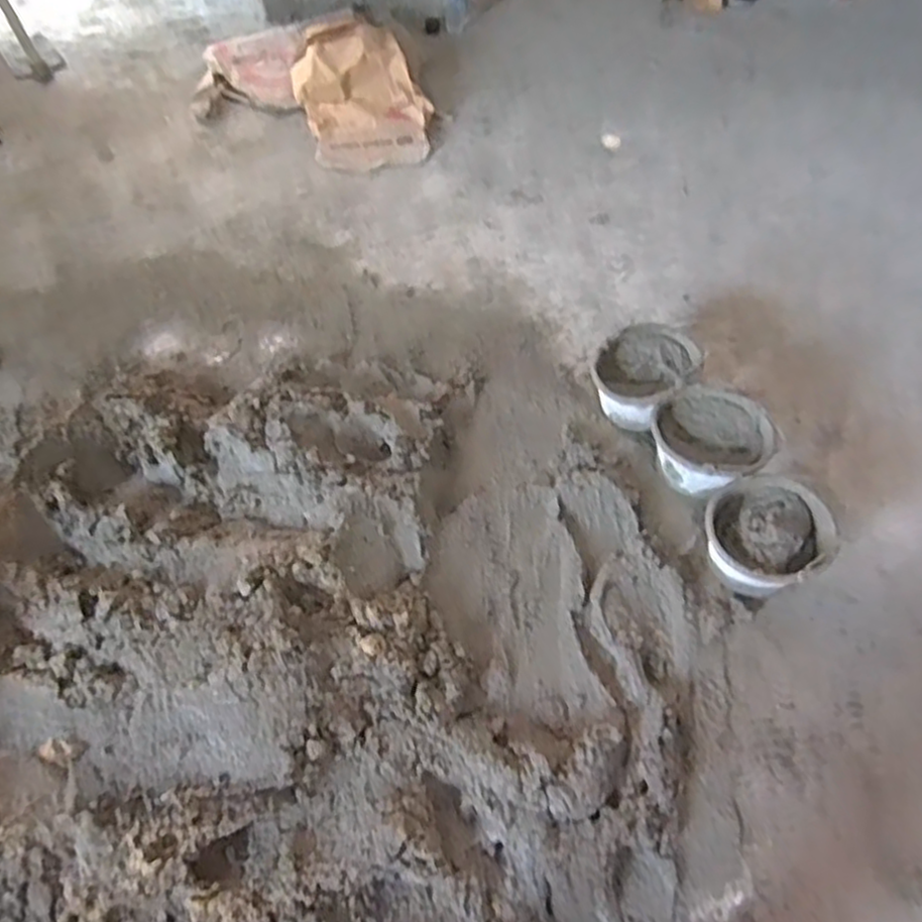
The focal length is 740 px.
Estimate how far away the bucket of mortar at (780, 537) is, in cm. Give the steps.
Opposite edges: (705, 537), (838, 537)
Physical size ~ 27.3 cm
Apparent size = 838 - 705 = 133 px
Distance = focal length * physical size / apparent size = 740 * 27.3 / 133 = 151.9 cm
